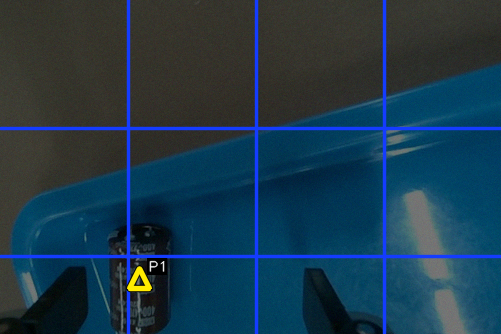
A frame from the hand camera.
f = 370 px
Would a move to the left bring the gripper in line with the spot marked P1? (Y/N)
Y.
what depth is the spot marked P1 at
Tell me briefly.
The camera is 16.6 cm from the spot marked P1.
